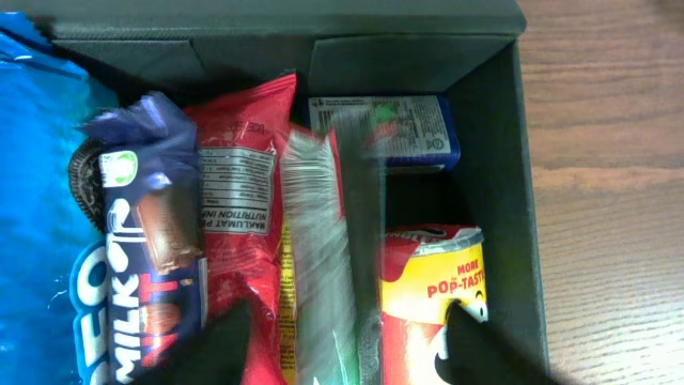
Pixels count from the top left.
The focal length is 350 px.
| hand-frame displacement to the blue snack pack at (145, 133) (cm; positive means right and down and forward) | -6.0, -4.2, +3.3 |
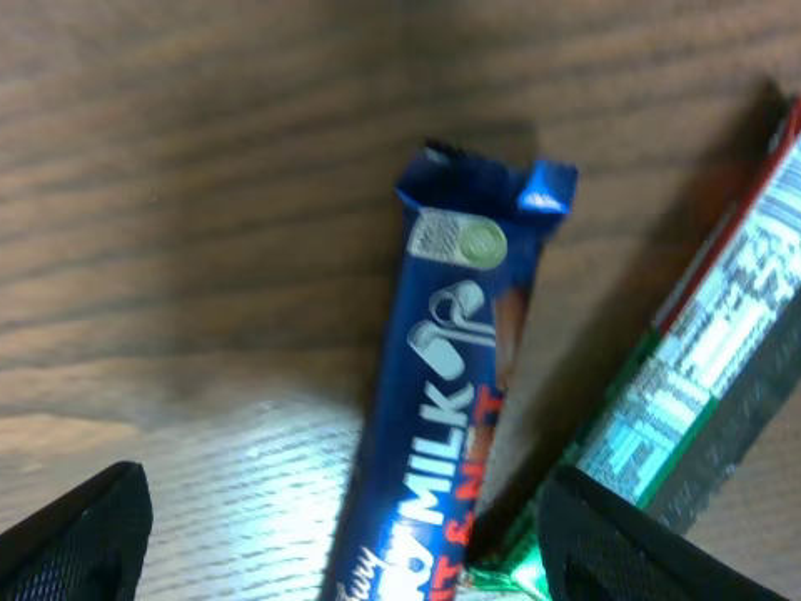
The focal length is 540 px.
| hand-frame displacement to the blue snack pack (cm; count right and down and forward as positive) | +3.2, -3.9, +4.2 |
